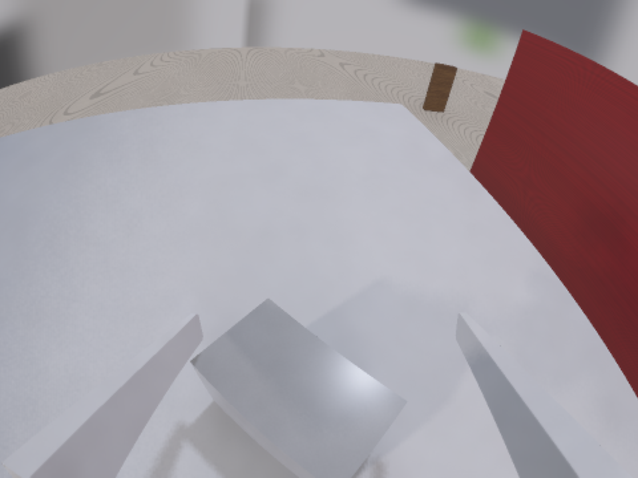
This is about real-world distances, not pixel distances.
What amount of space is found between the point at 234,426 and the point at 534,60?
707 mm

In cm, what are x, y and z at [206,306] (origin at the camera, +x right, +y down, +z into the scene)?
(-7.9, 4.6, 22.0)

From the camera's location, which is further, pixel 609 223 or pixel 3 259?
pixel 609 223

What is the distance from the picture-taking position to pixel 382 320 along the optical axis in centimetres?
22.4

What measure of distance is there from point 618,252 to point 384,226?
0.405 meters

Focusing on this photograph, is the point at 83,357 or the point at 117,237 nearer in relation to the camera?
the point at 83,357

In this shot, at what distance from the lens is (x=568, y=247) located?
46.3cm

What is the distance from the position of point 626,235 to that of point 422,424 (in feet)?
1.484

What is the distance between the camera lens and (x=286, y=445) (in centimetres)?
11.2

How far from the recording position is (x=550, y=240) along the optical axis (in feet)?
1.650

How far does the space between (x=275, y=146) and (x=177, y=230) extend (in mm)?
171

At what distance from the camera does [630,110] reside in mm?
303

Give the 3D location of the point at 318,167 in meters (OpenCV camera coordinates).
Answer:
(-0.001, -0.078, 0.360)

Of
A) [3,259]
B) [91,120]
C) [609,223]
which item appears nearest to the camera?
[3,259]

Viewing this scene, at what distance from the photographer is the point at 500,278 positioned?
0.263 m

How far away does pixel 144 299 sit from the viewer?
217 mm

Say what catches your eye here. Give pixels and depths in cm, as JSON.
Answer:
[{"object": "block", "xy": [297, 395], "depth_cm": 12.9}]

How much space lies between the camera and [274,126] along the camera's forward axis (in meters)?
0.427
